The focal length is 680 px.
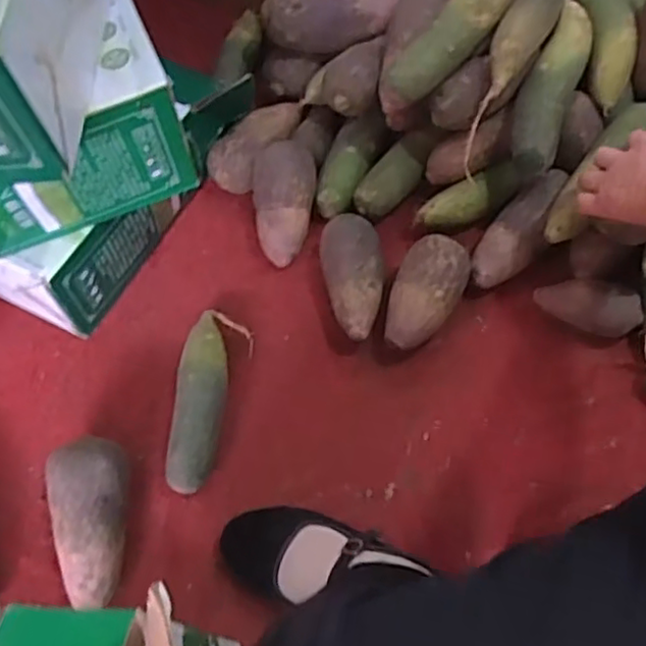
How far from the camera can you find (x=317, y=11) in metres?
0.865

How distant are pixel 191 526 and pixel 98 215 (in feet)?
1.106

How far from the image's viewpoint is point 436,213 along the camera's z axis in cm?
83.0

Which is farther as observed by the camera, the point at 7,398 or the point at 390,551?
the point at 7,398

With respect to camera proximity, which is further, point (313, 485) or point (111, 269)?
point (111, 269)

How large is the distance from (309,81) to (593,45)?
360mm

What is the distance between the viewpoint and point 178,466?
0.696m

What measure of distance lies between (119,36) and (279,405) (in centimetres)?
41.4

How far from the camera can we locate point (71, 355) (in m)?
0.804

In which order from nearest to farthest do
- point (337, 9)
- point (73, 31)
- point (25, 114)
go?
point (25, 114) < point (73, 31) < point (337, 9)

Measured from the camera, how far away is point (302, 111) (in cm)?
92.9

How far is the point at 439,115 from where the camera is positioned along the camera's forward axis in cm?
77.9

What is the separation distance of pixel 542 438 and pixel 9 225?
0.589m

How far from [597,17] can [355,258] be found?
0.385 m

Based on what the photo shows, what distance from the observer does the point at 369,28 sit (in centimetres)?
88.4

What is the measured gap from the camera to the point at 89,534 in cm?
65.2

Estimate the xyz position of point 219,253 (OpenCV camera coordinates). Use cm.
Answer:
(-13.3, -9.0, 87.5)

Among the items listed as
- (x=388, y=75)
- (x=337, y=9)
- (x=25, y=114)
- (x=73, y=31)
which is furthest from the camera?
(x=337, y=9)

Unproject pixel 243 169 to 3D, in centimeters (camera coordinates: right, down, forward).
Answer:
(-10.2, -19.5, 86.7)

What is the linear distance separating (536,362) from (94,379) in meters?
0.508

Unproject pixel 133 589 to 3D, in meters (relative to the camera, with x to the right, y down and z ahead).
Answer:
(-0.182, 0.256, 0.656)

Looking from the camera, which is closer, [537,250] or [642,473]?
[642,473]

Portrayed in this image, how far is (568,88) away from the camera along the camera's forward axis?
0.753 meters
